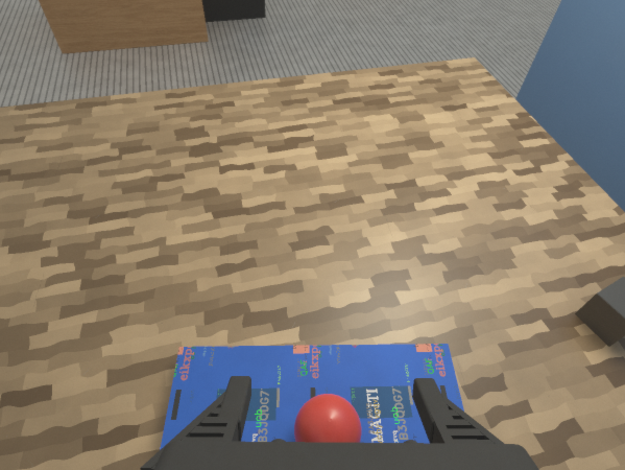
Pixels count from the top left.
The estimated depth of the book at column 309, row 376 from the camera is 30.7 cm.
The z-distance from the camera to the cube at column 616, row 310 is 32.7 cm.
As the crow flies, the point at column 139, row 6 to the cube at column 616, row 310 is 194.6 cm.
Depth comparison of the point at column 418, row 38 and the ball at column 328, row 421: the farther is the point at column 418, row 38.
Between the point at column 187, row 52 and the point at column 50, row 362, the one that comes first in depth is the point at column 50, row 362.
